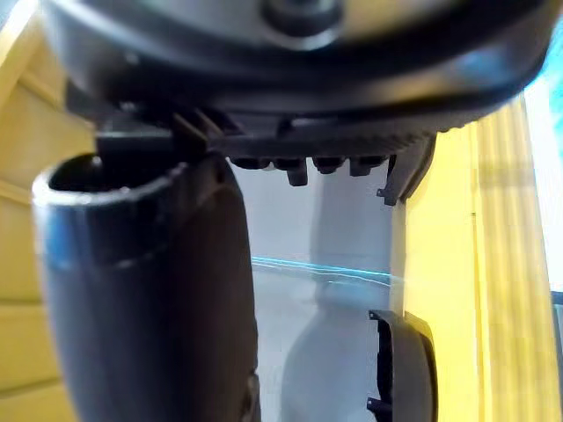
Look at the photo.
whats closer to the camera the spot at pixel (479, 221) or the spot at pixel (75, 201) The spot at pixel (75, 201) is closest.
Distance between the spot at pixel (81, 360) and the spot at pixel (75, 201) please I'd say 0.040 metres.
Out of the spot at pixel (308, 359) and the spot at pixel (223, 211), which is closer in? Going with the spot at pixel (223, 211).
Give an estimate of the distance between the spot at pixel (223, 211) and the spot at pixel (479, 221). 0.115 metres or so.
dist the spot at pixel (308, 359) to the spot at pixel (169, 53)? Straight line: 0.193 metres.
